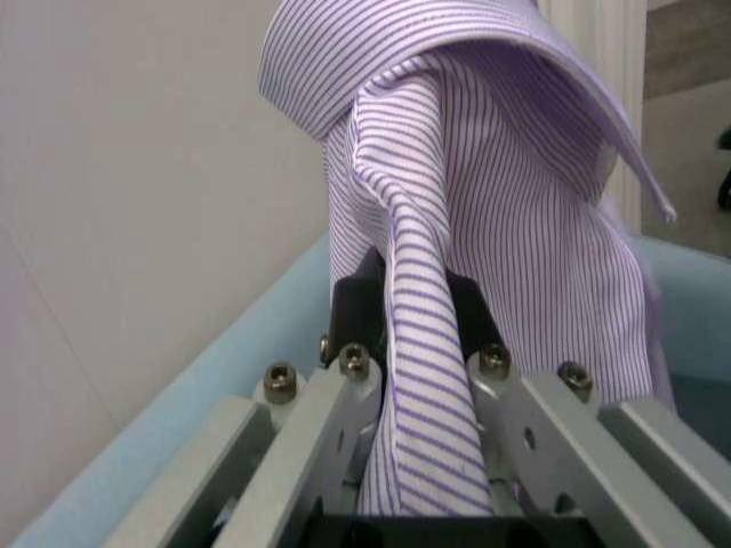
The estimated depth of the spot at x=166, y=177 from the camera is 49.2 cm.
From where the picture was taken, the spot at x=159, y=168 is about 48.5 cm away.
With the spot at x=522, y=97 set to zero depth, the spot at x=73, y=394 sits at 27.4 cm.
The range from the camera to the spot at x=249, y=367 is 50.4 cm.
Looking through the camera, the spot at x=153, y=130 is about 47.7 cm away.
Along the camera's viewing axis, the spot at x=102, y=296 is 43.8 cm out.
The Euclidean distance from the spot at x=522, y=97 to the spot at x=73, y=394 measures 50.9 cm.
